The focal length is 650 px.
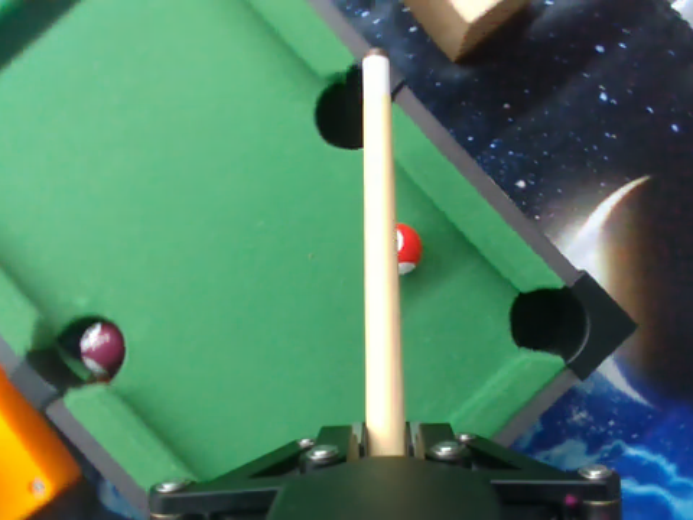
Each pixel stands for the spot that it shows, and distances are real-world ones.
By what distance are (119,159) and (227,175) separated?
5.3 centimetres

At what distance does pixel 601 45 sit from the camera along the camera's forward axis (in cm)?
37.5

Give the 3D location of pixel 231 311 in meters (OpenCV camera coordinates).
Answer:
(-0.057, 0.025, 0.329)

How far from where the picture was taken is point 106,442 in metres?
0.31

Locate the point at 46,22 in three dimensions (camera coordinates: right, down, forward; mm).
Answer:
(-146, -116, 332)

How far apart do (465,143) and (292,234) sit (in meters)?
0.12

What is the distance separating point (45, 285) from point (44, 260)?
0.039ft

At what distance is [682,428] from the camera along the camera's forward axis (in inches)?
14.61

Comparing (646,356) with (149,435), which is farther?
(646,356)

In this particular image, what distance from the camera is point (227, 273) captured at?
0.33 metres

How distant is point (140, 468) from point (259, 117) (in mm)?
175

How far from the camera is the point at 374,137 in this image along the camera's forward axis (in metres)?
0.20

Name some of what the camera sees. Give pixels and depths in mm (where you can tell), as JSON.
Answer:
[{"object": "maroon ball", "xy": [101, 344], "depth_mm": 329}, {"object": "wooden cue stick", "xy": [377, 246], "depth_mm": 183}, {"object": "pool ball", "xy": [407, 249]}, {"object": "green mini pool table", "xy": [191, 217], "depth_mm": 330}]

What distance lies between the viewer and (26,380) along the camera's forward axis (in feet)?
1.02

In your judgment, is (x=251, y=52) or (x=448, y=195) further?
(x=251, y=52)

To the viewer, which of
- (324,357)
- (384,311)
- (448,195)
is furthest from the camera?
(324,357)

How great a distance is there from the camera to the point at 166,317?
0.33 m

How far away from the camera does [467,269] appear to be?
323mm
